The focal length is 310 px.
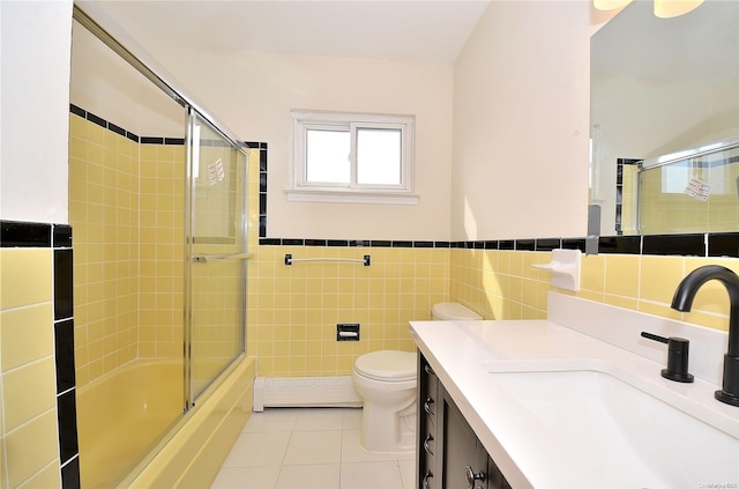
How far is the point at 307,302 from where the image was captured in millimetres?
2143

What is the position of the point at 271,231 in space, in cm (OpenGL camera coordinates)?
(-67, 9, -213)

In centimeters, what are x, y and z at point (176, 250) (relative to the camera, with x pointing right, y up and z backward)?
(-131, -4, -209)

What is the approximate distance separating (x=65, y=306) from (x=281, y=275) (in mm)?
1473

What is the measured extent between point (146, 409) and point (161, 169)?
152cm

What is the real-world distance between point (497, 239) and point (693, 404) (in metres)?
1.06

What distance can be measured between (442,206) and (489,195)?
0.59 m

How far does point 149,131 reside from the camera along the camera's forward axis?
2061mm

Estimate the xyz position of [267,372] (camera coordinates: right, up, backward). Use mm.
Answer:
(-696, -873, -2109)

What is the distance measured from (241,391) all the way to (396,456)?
0.96 metres

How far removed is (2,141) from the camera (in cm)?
55

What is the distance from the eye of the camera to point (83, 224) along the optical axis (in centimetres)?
166

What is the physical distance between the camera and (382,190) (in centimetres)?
218

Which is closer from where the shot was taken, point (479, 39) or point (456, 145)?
point (479, 39)

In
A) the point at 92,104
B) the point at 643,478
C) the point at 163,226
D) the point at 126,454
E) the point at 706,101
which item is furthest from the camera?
the point at 163,226

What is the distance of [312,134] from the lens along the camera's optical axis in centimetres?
223

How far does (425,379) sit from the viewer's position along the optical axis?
3.33 feet

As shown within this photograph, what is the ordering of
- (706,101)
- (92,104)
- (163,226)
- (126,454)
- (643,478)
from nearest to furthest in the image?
(643,478)
(706,101)
(126,454)
(92,104)
(163,226)

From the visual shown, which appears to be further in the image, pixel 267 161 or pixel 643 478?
pixel 267 161

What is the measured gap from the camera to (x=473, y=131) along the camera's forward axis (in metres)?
1.84

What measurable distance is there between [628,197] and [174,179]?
7.86 ft

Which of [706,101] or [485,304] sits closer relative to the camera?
[706,101]

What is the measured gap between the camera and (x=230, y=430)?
5.41 ft
